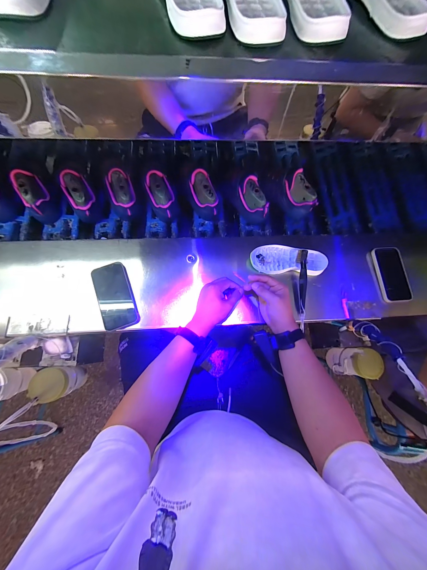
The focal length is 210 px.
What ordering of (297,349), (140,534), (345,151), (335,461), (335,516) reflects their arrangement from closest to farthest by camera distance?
1. (140,534)
2. (335,516)
3. (335,461)
4. (297,349)
5. (345,151)

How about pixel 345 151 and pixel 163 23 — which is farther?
pixel 345 151

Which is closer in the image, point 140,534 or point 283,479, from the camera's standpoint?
point 140,534

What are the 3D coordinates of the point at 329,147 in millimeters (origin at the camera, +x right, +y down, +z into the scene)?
(415, -489, 761)

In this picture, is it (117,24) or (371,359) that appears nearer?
(117,24)

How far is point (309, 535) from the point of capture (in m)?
0.217

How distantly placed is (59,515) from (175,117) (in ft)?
2.982

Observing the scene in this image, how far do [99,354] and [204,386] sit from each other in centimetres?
35.0

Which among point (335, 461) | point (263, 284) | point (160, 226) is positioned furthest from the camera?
point (160, 226)

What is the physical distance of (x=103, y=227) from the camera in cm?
63.1

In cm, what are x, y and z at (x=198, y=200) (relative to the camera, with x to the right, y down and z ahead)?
(-4.2, -23.9, 60.2)

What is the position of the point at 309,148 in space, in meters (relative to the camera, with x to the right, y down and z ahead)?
(0.342, -0.487, 0.763)

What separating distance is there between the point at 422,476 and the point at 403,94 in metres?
1.810

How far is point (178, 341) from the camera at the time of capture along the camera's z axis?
0.449 m

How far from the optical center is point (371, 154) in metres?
0.773

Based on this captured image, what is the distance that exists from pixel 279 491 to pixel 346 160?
928mm

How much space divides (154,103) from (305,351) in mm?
822

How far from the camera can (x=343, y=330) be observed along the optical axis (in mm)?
593

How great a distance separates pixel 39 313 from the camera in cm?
52.1

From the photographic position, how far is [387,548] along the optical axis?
222 millimetres

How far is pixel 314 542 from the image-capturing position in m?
0.211

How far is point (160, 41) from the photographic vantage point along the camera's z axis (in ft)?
0.997

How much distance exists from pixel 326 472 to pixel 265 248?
18.49 inches
